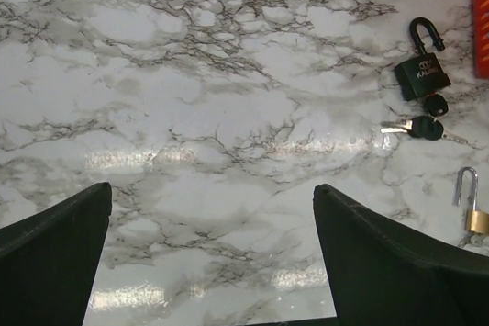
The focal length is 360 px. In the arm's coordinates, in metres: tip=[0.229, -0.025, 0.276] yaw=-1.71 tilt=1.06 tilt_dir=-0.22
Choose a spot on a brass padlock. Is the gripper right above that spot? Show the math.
Brass padlock: pixel (479, 221)
Spot straight below the gripper: (188, 203)
Gap right in the image: about 0.353 m
Gap up in the image: about -0.025 m
Image right, in the arm's axes = (cos(yaw), sin(yaw)) = (cos(-1.71), sin(-1.71)) = (-0.139, -0.990)
Image up, in the arm's axes = (-sin(yaw), cos(yaw)) = (0.990, -0.139)
Move = gap right * image right + gap up * image up = 0.353 * (-0.139, -0.990) + (-0.025) * (0.990, -0.139) = (-0.074, -0.346) m
New position = tip + move = (0.229, -0.025) + (-0.074, -0.346) = (0.155, -0.371) m
Length of the move = sqrt((-0.074)^2 + (-0.346)^2) = 0.354 m
Lined up (within 0.02 m)? 0.354 >= 0.02, so no
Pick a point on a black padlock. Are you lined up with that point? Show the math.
Black padlock: pixel (420, 76)
Spot straight below the gripper: (188, 203)
Gap right in the image: about 0.278 m
Gap up in the image: about 0.149 m
Image right, in the arm's axes = (cos(yaw), sin(yaw)) = (cos(-1.71), sin(-1.71)) = (-0.139, -0.990)
Image up, in the arm's axes = (-sin(yaw), cos(yaw)) = (0.990, -0.139)
Move = gap right * image right + gap up * image up = 0.278 * (-0.139, -0.990) + 0.149 * (0.990, -0.139) = (0.109, -0.296) m
New position = tip + move = (0.229, -0.025) + (0.109, -0.296) = (0.338, -0.321) m
Length of the move = sqrt(0.109^2 + (-0.296)^2) = 0.315 m
Lined up (within 0.02 m)? 0.315 >= 0.02, so no
